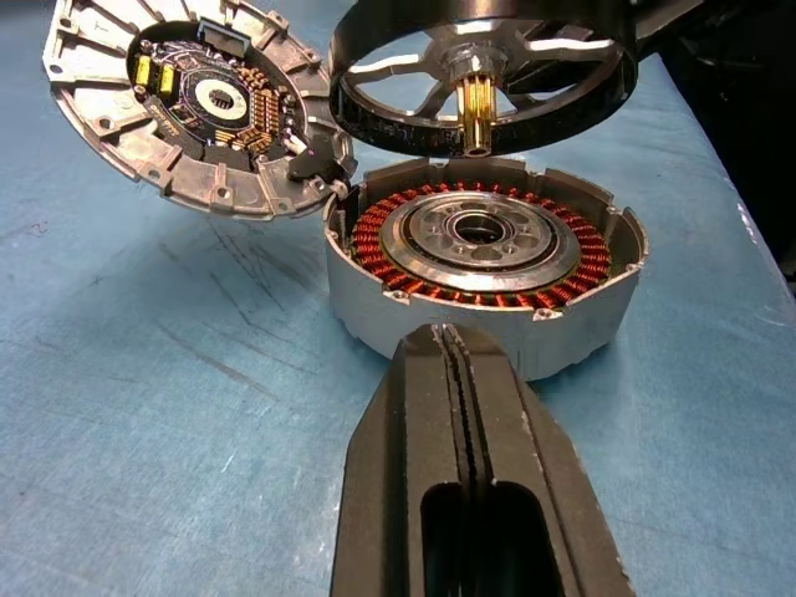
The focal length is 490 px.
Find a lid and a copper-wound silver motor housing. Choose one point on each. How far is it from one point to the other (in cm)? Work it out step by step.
Lid: at (197, 93), depth ~ 14.0 cm
Copper-wound silver motor housing: at (542, 338), depth ~ 11.6 cm
Difference across the image ~ 11.5 cm
Depth difference = 14.0 - 11.6 = 2.4 cm
Distance = sqrt(difference across the image**2 + depth difference**2) = sqrt(11.5**2 + 2.4**2) = 11.7 cm
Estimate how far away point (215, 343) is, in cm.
13.9
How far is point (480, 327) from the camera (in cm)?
11.4
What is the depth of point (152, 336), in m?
0.14
